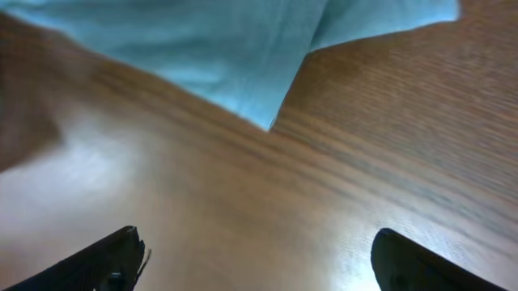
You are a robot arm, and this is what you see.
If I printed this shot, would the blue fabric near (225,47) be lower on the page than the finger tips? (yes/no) No.
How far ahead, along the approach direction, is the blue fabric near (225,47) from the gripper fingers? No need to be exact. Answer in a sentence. The approach depth from the fingertips to the blue fabric near (225,47) is about 3 in.
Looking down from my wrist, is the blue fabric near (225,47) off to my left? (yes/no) yes
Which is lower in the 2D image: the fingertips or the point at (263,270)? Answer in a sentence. The point at (263,270) is lower in the 2D image.
